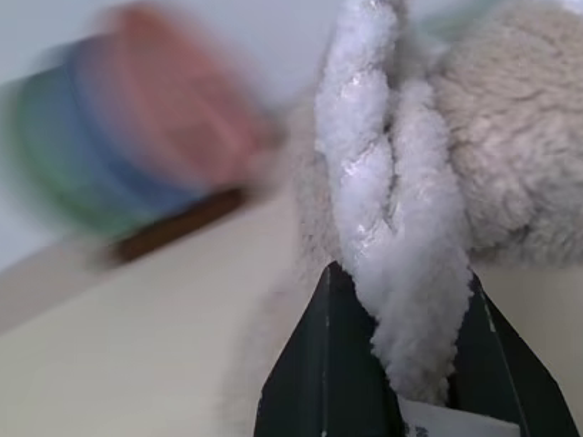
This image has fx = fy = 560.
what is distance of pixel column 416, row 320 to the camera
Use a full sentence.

The z-distance from the camera to pixel column 416, row 320 is 6.6 cm.

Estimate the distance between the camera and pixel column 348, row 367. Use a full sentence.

The camera sees pixel column 348, row 367 at a depth of 6.4 cm.

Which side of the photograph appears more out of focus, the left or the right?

The left side appears more out of focus.

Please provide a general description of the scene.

A black gripper holds a fluffy, whitish, cord-like item above a pale surface. A larger, fuzzy, beige-grey object lies beside and behind it. On the left, a blurred rounded object or stack shows bands of red, blue and green, with a dark brown piece next to it.

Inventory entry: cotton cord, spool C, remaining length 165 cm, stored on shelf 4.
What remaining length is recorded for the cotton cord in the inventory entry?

The recorded remaining length is 165 cm.

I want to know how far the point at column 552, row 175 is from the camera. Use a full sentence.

The depth of the point at column 552, row 175 is 7.4 cm.

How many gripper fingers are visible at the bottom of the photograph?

Two fingers.

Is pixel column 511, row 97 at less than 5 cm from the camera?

No

